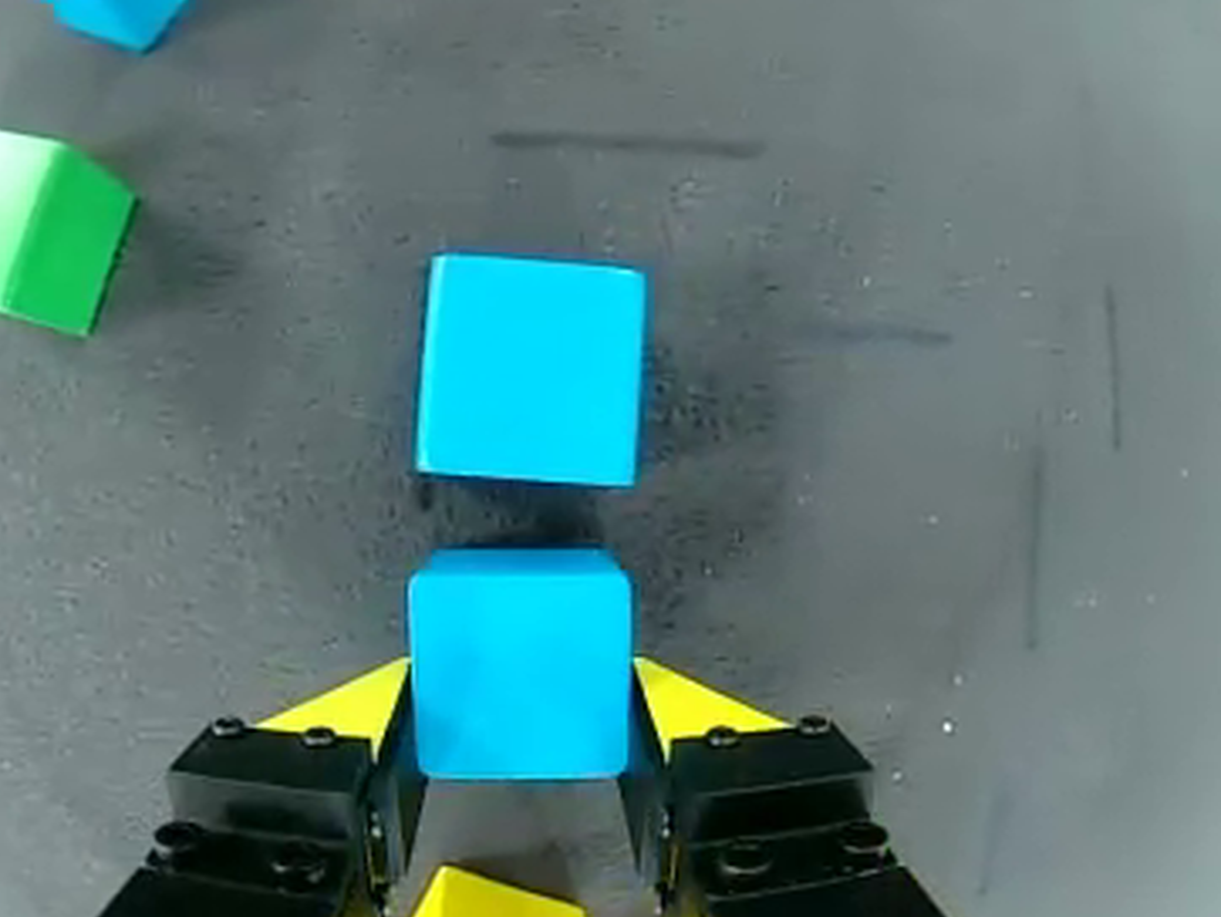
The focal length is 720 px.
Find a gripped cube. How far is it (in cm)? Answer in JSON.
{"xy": [521, 669], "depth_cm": 8.7}
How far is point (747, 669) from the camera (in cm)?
12.4
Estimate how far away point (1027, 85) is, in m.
0.14
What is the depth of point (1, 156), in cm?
9.0
